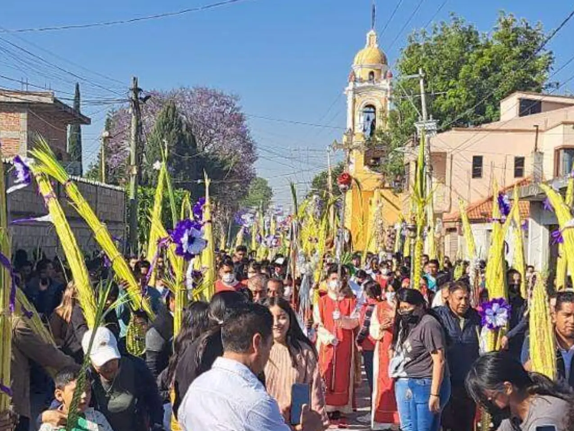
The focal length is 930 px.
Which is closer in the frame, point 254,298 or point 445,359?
point 445,359

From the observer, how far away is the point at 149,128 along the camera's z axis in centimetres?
5158

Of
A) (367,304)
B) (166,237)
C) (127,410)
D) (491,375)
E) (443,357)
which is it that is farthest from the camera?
(367,304)

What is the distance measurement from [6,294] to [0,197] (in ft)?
1.41

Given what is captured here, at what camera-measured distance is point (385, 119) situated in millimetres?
47543

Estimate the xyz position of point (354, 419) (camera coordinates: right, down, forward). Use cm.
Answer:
(74, 222, 1023)

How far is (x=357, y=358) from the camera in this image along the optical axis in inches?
412

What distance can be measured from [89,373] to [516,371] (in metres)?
2.04

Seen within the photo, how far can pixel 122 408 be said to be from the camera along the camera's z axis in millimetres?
4796

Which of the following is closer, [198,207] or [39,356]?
[39,356]

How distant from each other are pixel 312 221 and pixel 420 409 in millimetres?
15353

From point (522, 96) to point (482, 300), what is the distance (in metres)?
29.7

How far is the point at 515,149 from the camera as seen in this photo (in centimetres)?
3582

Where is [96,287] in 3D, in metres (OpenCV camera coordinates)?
(-1.56, 0.59, 7.61)

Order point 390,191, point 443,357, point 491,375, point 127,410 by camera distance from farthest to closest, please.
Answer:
point 390,191 → point 443,357 → point 127,410 → point 491,375

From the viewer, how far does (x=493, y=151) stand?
35983mm

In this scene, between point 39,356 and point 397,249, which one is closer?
point 39,356

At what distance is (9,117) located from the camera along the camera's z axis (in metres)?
28.7

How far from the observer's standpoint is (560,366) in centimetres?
550

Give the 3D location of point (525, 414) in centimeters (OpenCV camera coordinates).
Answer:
(96, 81, 381)

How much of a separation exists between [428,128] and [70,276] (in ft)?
52.5

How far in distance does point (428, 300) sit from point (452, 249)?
22.9m

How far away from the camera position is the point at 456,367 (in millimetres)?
7342
